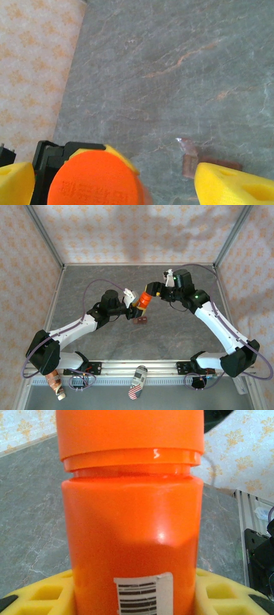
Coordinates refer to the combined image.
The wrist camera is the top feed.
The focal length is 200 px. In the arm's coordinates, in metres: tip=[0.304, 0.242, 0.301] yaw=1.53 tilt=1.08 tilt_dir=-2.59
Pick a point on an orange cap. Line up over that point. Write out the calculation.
Orange cap: at (92, 193)
Spot straight below the gripper: (260, 171)
Gap right in the picture ≈ -0.021 m
Gap up in the picture ≈ -0.011 m
Picture right, in the arm's axes = (cos(yaw), sin(yaw)) = (cos(1.53), sin(1.53)) = (0.041, 0.999)
Picture up, in the arm's axes = (-sin(yaw), cos(yaw)) = (-0.999, 0.041)
Move = gap right × picture right + gap up × picture up = -0.021 × (0.041, 0.999) + (-0.011) × (-0.999, 0.041) = (0.010, -0.021) m
Target = tip + move = (0.304, 0.242) + (0.010, -0.021) = (0.314, 0.221) m
Distance to move = √(0.010² + (-0.021)²) = 0.023 m
Already lined up (within 0.02 m)? 0.023 ≥ 0.02, so no
